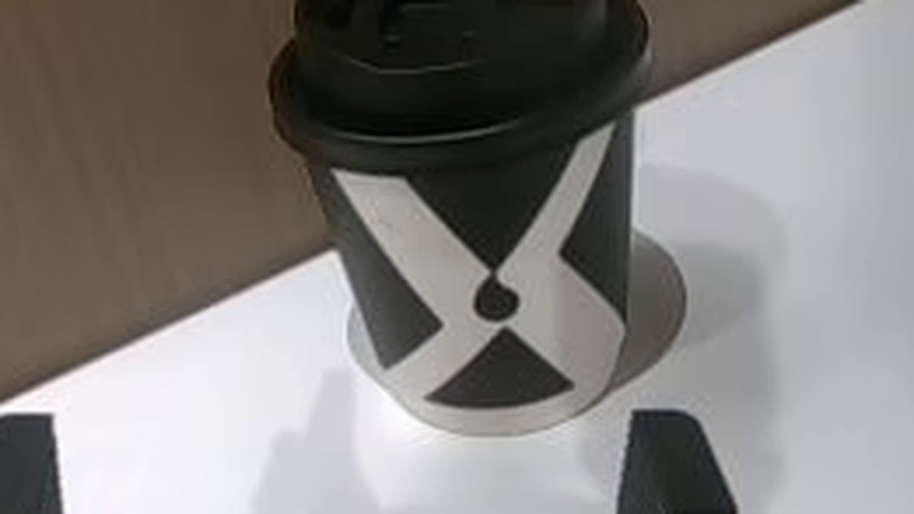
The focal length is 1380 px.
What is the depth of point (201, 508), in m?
0.346
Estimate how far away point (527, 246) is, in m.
0.308
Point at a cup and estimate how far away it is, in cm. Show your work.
Pixel: (481, 208)
Edge pixels: (322, 208), (631, 168)
Apparent size = √((631 − 322)² + (208 − 168)²) = 312 px
Physical size ≈ 7.1 cm
Distance from the camera = focal length × physical size / apparent size = 1380 × 7.1 / 312 = 31.4 cm
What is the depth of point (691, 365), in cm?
35.2
